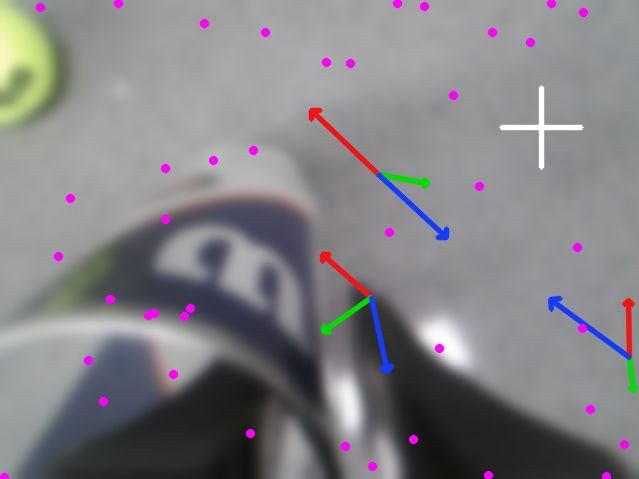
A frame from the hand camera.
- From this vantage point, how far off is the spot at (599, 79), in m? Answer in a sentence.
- From where the picture was taken, the spot at (599, 79) is about 0.303m away.
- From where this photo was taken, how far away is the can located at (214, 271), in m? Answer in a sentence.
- The z-distance from the camera to the can located at (214, 271) is 0.105m.
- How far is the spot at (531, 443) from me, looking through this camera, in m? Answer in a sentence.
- The range from the camera to the spot at (531, 443) is 0.062m.
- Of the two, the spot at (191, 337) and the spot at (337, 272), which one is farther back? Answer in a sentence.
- Of the spot at (191, 337) and the spot at (337, 272), the one with the larger depth is the spot at (337, 272).
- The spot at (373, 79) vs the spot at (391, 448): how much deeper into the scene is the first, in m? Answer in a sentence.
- Along the optical axis, the spot at (373, 79) is offset behind the spot at (391, 448) by 0.219m.
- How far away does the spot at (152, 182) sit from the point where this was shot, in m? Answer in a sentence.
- Relative to the camera, the spot at (152, 182) sits at a depth of 0.292m.
